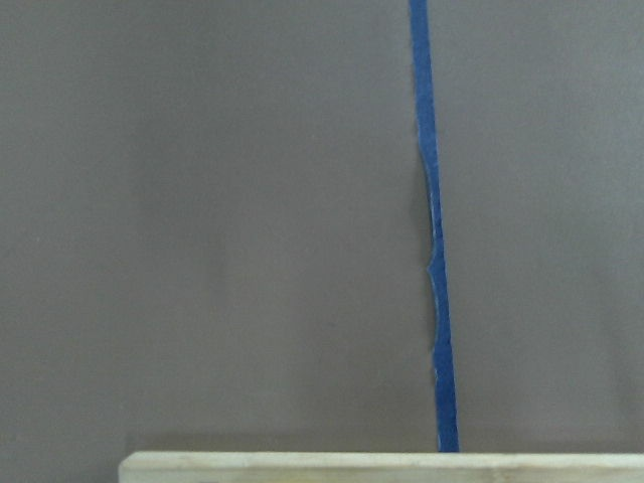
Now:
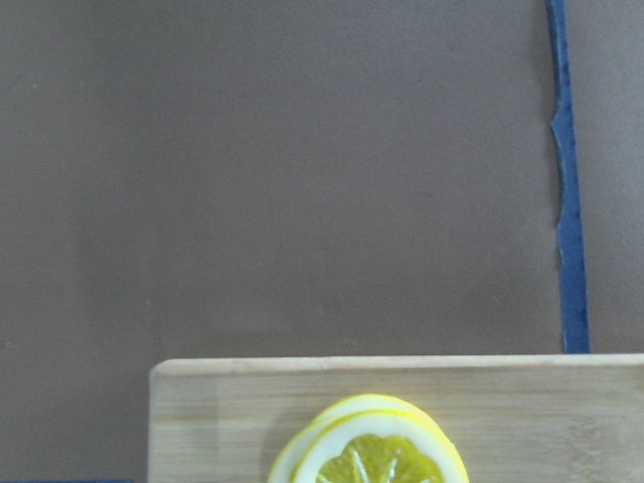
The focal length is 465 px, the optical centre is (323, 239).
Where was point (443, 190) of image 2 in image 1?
[344, 320]
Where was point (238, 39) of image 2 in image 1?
[190, 202]
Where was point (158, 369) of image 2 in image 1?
[124, 464]
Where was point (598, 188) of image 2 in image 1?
[464, 319]
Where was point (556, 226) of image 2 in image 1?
[431, 350]
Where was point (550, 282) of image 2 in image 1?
[427, 395]
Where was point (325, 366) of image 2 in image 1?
[247, 464]
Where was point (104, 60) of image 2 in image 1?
[91, 219]
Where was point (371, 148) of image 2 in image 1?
[289, 287]
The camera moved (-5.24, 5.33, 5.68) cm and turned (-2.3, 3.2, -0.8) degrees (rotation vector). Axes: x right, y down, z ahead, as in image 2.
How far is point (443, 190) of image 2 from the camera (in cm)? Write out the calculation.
Match in image 1: (344, 320)
Lens distortion: small
Without the rotation = (344, 320) rotated by (2.3, -3.2, 0.8) degrees = (317, 301)
Shift in x = 317 − 443 = -126 px
Pixels from centre = 317 − 323 = -6 px
Depth = (focal length × move right − pixels from centre × move ahead) ÷ shift = (465 × (-5.24) − (-6) × 5.68) ÷ (-126) = (-2436.6 − (-34.08)) ÷ (-126) = -2402.52 ÷ (-126) = 19.1 cm
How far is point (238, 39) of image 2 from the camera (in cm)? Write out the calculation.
Match in image 1: (190, 202)
Lens distortion: small
Without the rotation = (190, 202) rotated by (2.3, -3.2, 0.8) degrees = (161, 180)
Shift in y = 180 − 39 = 141 px
Pixels from centre = 180 − 239 = -59 px
Depth = (focal length × move down − pixels from centre × move ahead) ÷ shift = (465 × 5.33 − (-59) × 5.68) ÷ 141 = (2478.45 − (-335.12)) ÷ 141 = 2813.57 ÷ 141 = 20.0 cm
